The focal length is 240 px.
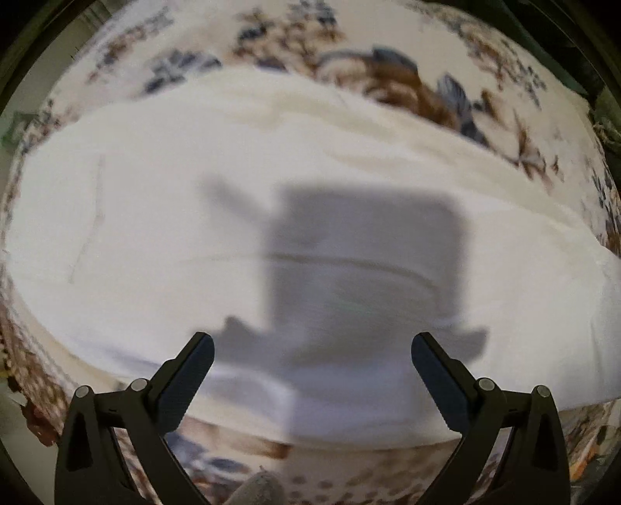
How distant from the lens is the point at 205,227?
0.129 metres

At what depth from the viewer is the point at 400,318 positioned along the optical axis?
12.4 centimetres

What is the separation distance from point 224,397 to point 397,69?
0.881 ft

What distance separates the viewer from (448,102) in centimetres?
13.6

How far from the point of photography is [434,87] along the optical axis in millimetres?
138

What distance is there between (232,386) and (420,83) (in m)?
0.256

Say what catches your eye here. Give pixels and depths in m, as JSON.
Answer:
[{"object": "white pants", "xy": [163, 241], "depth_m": 0.129}, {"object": "floral bedspread", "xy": [388, 66], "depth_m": 0.134}]

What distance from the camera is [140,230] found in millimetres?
130

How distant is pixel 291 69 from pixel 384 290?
0.175 metres

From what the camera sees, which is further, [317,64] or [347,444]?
[317,64]

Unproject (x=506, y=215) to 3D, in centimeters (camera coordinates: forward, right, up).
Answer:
(12.4, 13.7, 3.3)

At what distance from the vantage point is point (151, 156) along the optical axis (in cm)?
13.4

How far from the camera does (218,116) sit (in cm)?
13.7

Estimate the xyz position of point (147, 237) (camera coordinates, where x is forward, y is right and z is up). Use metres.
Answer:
(0.130, -0.111, 0.017)

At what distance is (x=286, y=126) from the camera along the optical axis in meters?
0.134

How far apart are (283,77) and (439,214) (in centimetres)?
14.9
